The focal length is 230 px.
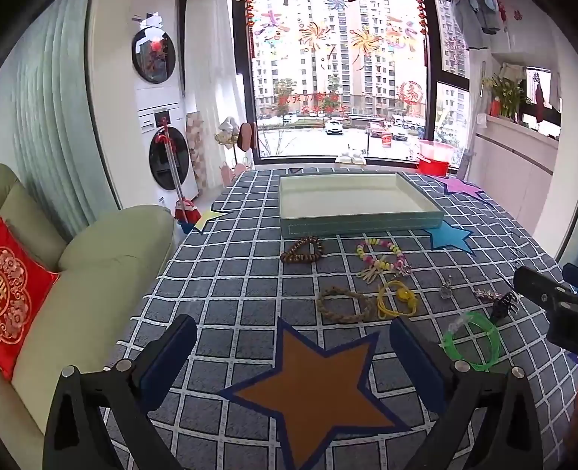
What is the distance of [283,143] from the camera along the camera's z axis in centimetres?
217.1

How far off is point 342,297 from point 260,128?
2.20m

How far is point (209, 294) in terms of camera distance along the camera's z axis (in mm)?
265

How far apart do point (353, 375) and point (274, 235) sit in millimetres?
246

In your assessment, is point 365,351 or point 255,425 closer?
point 255,425

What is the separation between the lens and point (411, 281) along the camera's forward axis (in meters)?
0.26

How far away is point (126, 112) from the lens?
0.76 meters

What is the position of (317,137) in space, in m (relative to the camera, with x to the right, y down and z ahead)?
(0.279, -0.953, 2.105)

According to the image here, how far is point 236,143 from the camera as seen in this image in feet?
6.08

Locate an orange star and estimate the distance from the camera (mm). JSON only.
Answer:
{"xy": [312, 398], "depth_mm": 155}

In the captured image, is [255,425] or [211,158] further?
[211,158]

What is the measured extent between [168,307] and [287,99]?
85.25 inches

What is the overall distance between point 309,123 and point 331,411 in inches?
88.87

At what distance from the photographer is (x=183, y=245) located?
0.36 m

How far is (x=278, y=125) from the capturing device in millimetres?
2076

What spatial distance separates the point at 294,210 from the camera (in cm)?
42.7

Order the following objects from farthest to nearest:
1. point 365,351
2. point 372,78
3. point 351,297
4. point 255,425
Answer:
point 372,78 > point 351,297 > point 365,351 > point 255,425

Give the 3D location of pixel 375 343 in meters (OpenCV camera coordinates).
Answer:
(0.085, 0.104, 0.195)
